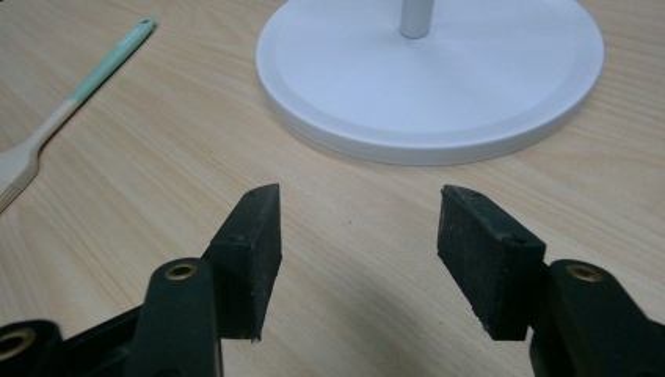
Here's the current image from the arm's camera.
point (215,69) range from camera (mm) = 237
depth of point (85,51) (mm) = 273
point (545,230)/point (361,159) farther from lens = point (361,159)
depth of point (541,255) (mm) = 67
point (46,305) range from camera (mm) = 145
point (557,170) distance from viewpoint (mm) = 158
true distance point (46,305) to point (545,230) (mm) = 214
